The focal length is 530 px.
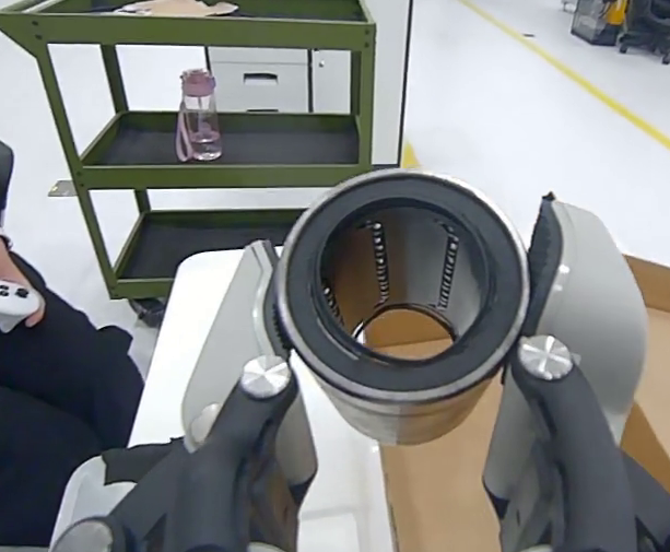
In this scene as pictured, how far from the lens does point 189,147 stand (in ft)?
4.374

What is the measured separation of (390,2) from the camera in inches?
67.39

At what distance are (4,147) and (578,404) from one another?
1.048 m

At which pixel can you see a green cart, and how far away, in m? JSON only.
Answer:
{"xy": [177, 126], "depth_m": 1.326}

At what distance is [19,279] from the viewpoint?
2.370 feet

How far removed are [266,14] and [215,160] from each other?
0.367 m

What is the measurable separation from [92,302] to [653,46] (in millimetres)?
4142

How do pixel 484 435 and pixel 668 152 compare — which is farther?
pixel 668 152

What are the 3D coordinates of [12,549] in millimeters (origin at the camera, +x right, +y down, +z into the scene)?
(-385, 326, 687)

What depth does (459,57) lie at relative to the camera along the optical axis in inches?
132.25

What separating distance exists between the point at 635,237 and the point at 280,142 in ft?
4.048

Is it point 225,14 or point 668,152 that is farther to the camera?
point 668,152

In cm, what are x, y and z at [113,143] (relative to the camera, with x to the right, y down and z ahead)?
(-55.8, -33.3, 138.0)

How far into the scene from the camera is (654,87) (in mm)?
2907

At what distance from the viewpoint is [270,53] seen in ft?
6.129

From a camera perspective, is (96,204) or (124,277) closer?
(124,277)

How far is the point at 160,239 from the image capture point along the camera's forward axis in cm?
157.9

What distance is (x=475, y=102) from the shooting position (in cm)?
272.4
